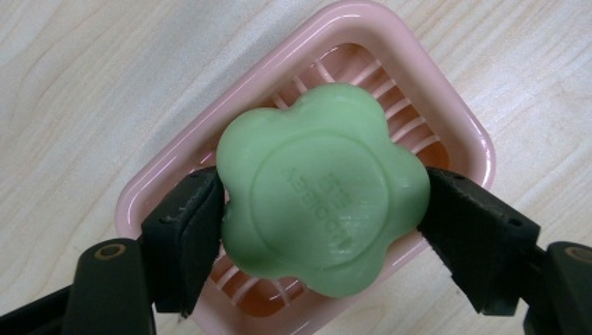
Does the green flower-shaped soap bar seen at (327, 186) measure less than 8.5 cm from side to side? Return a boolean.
true
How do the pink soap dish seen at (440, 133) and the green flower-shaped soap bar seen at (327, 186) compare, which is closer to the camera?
The green flower-shaped soap bar.
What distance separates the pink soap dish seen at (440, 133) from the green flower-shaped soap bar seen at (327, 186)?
Approximately 5.9 cm.
